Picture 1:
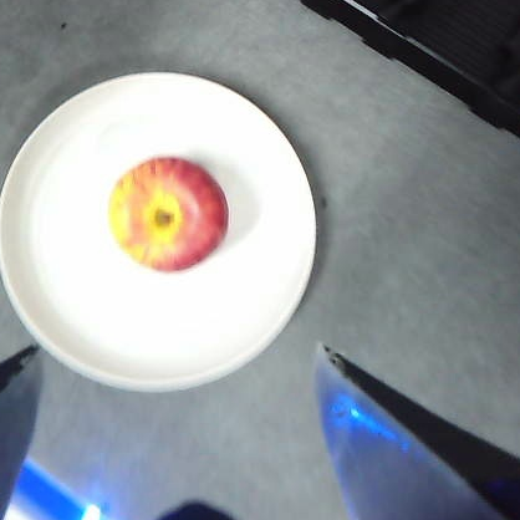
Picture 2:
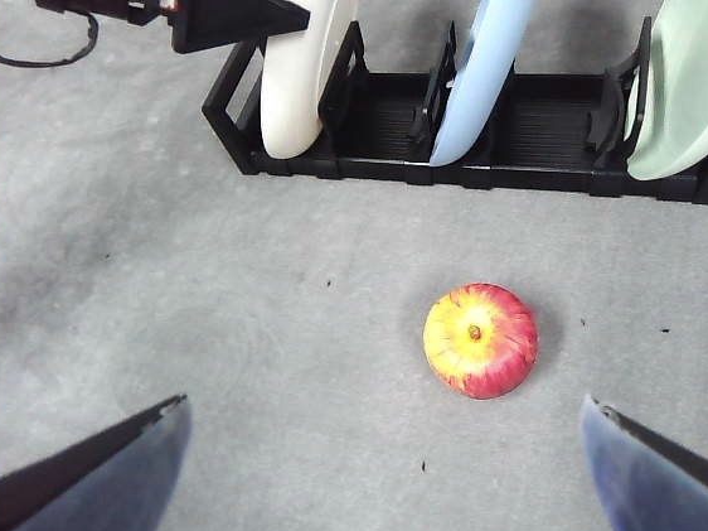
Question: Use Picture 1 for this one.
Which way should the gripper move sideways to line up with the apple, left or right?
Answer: left

